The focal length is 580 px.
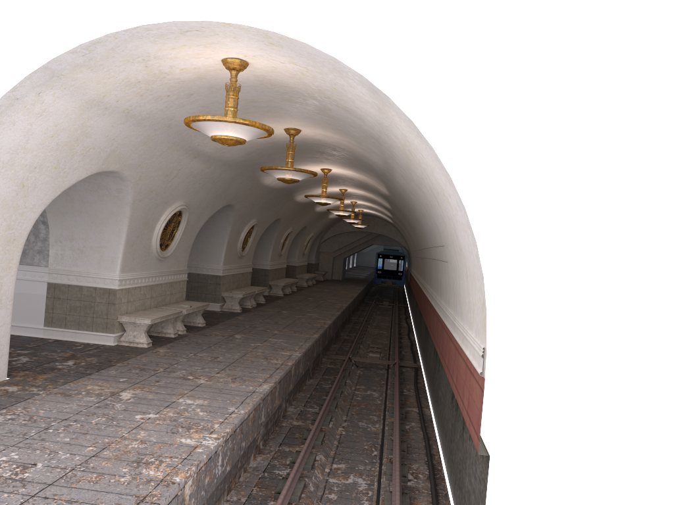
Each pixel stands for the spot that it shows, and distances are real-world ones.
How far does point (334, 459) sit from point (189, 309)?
15.7 ft

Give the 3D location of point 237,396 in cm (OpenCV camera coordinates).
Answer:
(-127, 185, 747)

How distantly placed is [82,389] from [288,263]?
20.9 m

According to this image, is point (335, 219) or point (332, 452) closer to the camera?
point (332, 452)

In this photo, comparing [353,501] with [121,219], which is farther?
[121,219]

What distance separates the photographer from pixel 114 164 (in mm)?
8376

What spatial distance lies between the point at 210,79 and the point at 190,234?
6241mm

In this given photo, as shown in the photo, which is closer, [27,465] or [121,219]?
[27,465]

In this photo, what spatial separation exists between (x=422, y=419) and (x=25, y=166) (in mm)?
7540

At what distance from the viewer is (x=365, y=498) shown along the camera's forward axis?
7.45 metres

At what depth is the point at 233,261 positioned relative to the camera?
55.8 ft

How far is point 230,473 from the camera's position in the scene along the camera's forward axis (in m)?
6.93

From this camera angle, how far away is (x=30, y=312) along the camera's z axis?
1022cm

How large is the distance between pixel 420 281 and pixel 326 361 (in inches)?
201

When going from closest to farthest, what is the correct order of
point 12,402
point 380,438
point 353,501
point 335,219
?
point 12,402, point 353,501, point 380,438, point 335,219

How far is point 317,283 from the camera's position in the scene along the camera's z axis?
1225 inches

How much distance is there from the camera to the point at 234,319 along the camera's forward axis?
14.6 m

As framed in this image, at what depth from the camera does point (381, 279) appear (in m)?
41.0

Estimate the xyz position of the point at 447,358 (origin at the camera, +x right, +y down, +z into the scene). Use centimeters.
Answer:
(162, 154, 853)

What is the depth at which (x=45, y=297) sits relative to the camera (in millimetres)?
10189

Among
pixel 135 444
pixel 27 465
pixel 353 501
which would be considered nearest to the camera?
pixel 27 465

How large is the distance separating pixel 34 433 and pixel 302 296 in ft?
55.9

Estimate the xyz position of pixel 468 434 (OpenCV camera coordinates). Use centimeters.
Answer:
(147, 205, 655)
